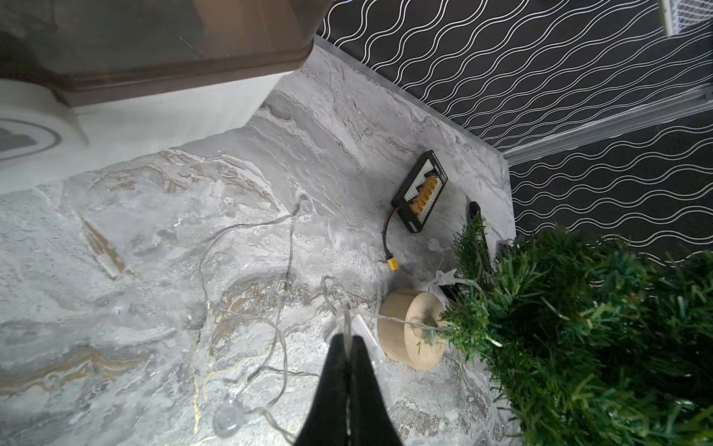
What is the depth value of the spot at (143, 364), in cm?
~20.5 centimetres.
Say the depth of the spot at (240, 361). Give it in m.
~0.247 metres.
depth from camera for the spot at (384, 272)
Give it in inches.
~14.9 inches.
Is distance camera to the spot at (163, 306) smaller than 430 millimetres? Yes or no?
Yes.
